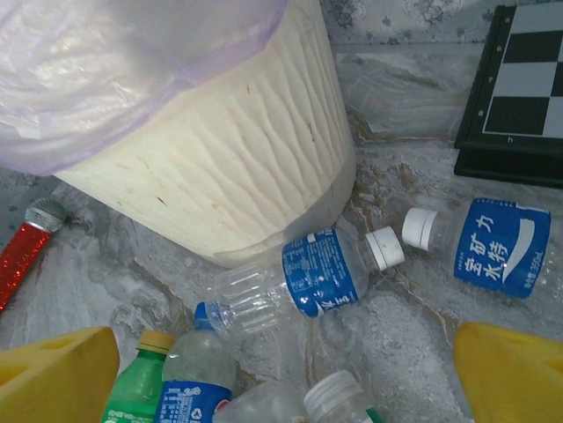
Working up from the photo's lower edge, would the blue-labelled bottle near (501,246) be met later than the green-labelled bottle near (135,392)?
Yes

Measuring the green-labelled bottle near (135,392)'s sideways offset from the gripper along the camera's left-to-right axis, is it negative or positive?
Negative

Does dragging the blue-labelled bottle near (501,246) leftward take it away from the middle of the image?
No

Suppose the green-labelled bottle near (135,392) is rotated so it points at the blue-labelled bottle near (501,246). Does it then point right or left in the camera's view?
Right

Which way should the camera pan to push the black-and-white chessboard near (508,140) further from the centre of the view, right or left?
Left

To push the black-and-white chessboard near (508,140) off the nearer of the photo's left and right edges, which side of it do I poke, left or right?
Left

